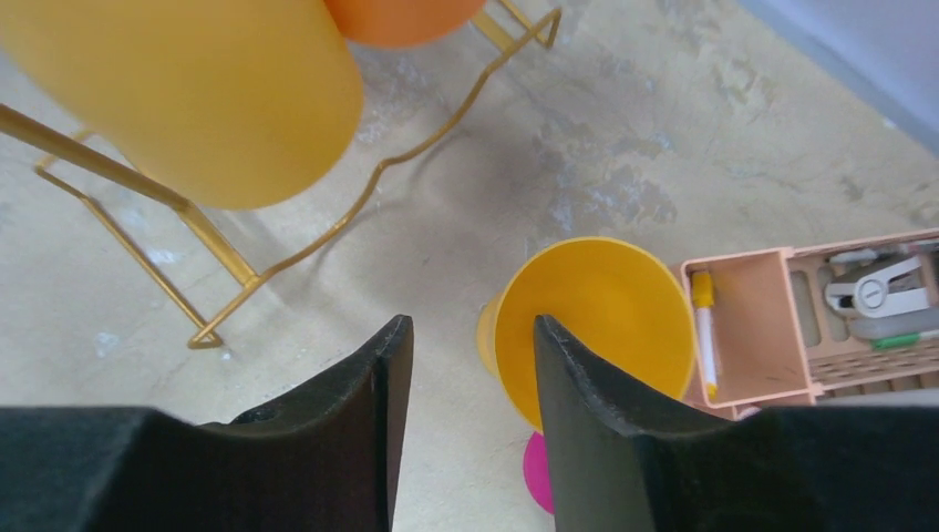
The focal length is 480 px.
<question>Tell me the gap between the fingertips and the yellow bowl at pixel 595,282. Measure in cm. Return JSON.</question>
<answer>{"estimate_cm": 8.2}</answer>
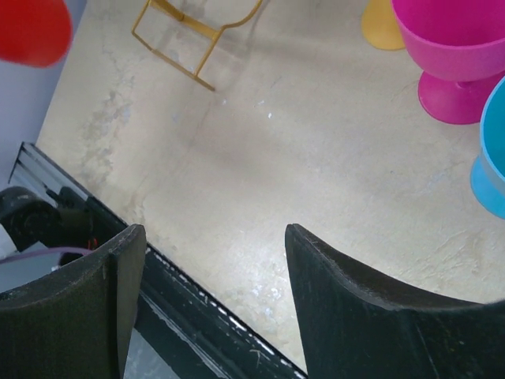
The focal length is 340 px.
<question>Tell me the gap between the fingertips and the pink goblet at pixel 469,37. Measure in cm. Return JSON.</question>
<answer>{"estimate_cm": 24.1}</answer>
